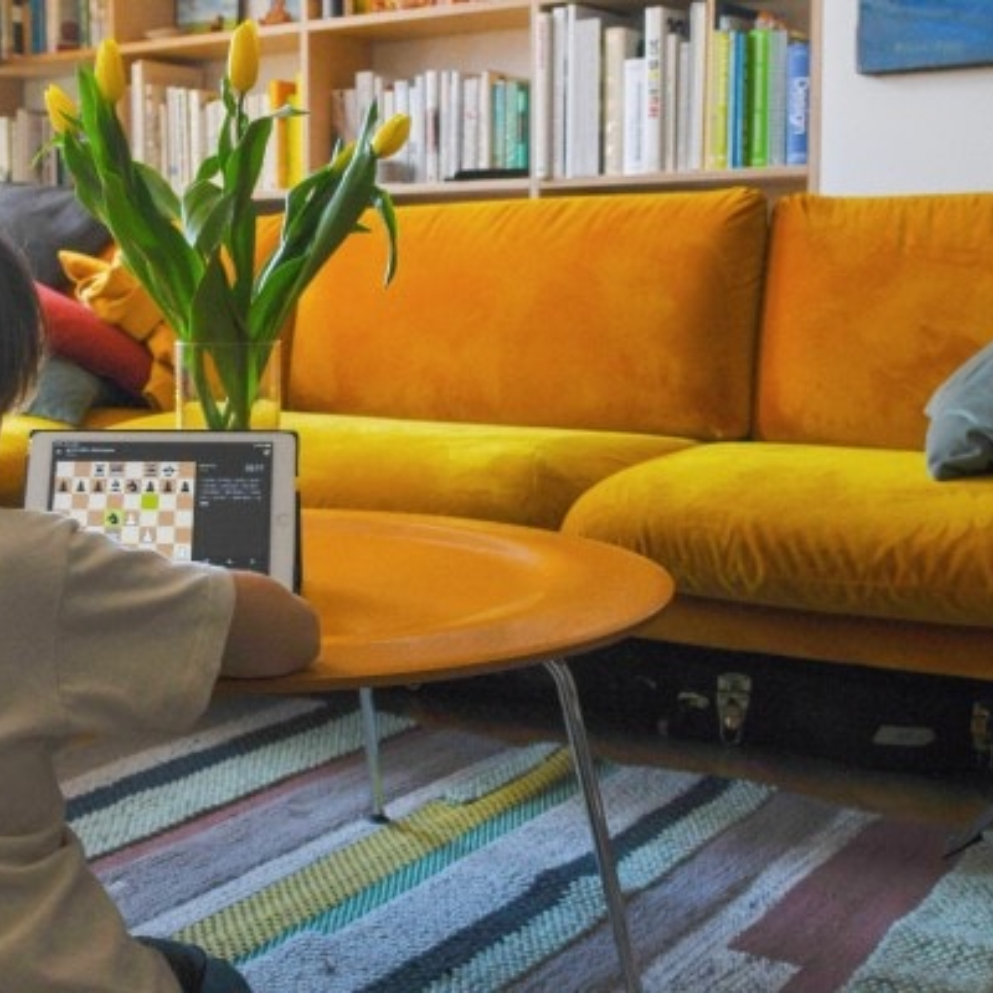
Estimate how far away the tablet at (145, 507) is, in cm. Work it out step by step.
Edge pixels: (24, 507), (300, 512)
Actual span ≈ 22.3 cm
Apparent span = √((300 − 24)² + (512 − 507)²) = 276 px
Focal length ≈ 1670 px
Distance from the camera = focal length × actual span / apparent span = 1670 × 22.3 / 276 = 134.9 cm
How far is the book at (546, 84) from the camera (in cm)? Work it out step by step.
Edge pixels: (546, 8), (546, 178)
Actual span ≈ 36.8 cm
Apparent span = 178 − 8 = 170 px
Distance from the camera = focal length × actual span / apparent span = 1670 × 36.8 / 170 = 361.5 cm
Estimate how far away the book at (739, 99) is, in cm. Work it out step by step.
Edge pixels: (738, 30), (738, 168)
Actual span ≈ 28.0 cm
Apparent span = 168 − 30 = 138 px
Distance from the camera = focal length × actual span / apparent span = 1670 × 28.0 / 138 = 338.8 cm
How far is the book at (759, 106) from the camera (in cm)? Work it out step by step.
Edge pixels: (758, 28), (757, 166)
Actual span ≈ 27.8 cm
Apparent span = √((758 − 757)² + (166 − 28)²) = 138 px
Distance from the camera = focal length × actual span / apparent span = 1670 × 27.8 / 138 = 336.4 cm
